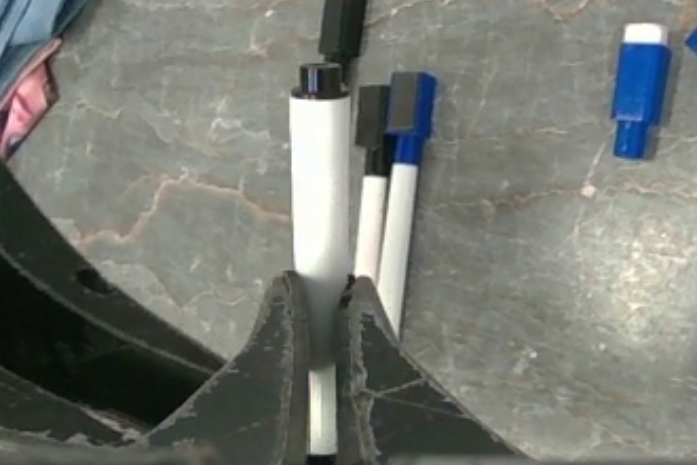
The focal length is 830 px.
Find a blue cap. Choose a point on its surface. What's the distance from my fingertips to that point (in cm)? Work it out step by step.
Where the fingertips would meet: at (327, 305), depth: about 14.9 cm
Blue cap: at (638, 87), depth: about 24.5 cm
Forward = object depth - fingertip depth = 24.5 - 14.9 = 9.6 cm
Right of the fingertips: about 9.2 cm
Down from the fingertips: about -5.4 cm
Total distance = sqrt(forward^2 + right^2 + down^2) = sqrt(9.6^2 + 9.2^2 + (-5.4)^2) = 14.4 cm
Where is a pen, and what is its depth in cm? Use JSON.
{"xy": [319, 170], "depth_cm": 13.5}
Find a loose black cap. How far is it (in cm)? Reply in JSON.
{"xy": [338, 20], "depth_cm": 31.3}
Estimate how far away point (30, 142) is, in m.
0.442
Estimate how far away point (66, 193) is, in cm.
42.0
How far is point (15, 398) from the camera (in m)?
0.143
